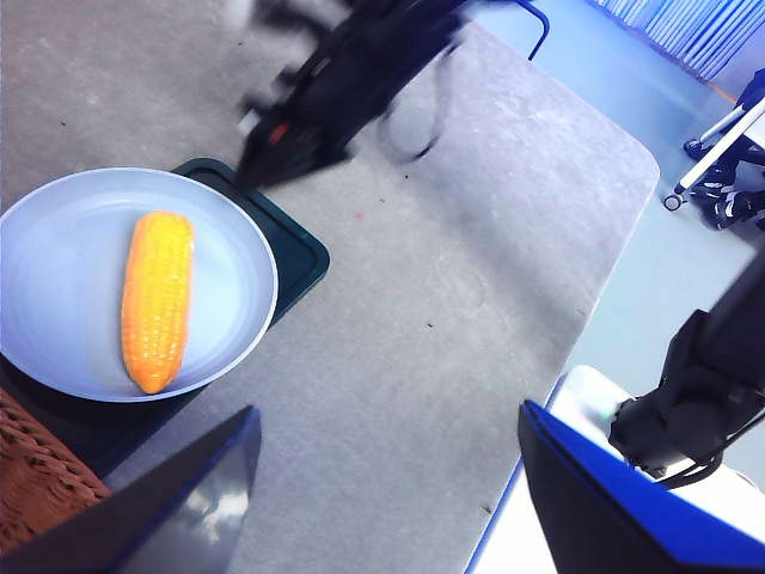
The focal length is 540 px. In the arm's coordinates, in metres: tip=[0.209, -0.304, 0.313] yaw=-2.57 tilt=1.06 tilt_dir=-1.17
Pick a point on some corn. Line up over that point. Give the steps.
Corn: pixel (158, 272)
Going straight down, the gripper lands: below the picture
Gap right in the picture ≈ -0.111 m
Gap up in the picture ≈ 0.214 m
Picture right, in the arm's axes = (cos(yaw), sin(yaw)) = (cos(-2.57), sin(-2.57)) = (-0.841, -0.541)
Picture up, in the arm's axes = (-sin(yaw), cos(yaw)) = (0.541, -0.841)
Move = gap right × picture right + gap up × picture up = -0.111 × (-0.841, -0.541) + 0.214 × (0.541, -0.841) = (0.209, -0.120) m
Target = tip + move = (0.209, -0.304) + (0.209, -0.120) = (0.418, -0.424) m
Distance to move = √(0.209² + (-0.120)²) = 0.241 m
Lined up to begin with (within 0.02 m)? 0.241 ≥ 0.02, so no
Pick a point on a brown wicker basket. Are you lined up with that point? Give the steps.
Brown wicker basket: pixel (46, 484)
Going straight down, the gripper lands: below the picture
Gap right in the picture ≈ -0.127 m
Gap up in the picture ≈ 0.048 m
Picture right, in the arm's axes = (cos(yaw), sin(yaw)) = (cos(-2.57), sin(-2.57)) = (-0.841, -0.541)
Picture up, in the arm's axes = (-sin(yaw), cos(yaw)) = (0.541, -0.841)
Move = gap right × picture right + gap up × picture up = -0.127 × (-0.841, -0.541) + 0.048 × (0.541, -0.841) = (0.133, 0.028) m
Target = tip + move = (0.209, -0.304) + (0.133, 0.028) = (0.342, -0.276) m
Distance to move = √(0.133² + 0.028²) = 0.136 m
Lined up (within 0.02 m)? 0.136 ≥ 0.02, so no
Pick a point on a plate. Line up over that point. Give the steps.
Plate: pixel (67, 233)
Going straight down, the gripper lands: below the picture
Gap right in the picture ≈ -0.190 m
Gap up in the picture ≈ 0.252 m
Picture right, in the arm's axes = (cos(yaw), sin(yaw)) = (cos(-2.57), sin(-2.57)) = (-0.841, -0.541)
Picture up, in the arm's axes = (-sin(yaw), cos(yaw)) = (0.541, -0.841)
Move = gap right × picture right + gap up × picture up = -0.190 × (-0.841, -0.541) + 0.252 × (0.541, -0.841) = (0.296, -0.109) m
Target = tip + move = (0.209, -0.304) + (0.296, -0.109) = (0.505, -0.413) m
Distance to move = √(0.296² + (-0.109)²) = 0.315 m
Lined up to begin with (within 0.02 m)? 0.315 ≥ 0.02, so no
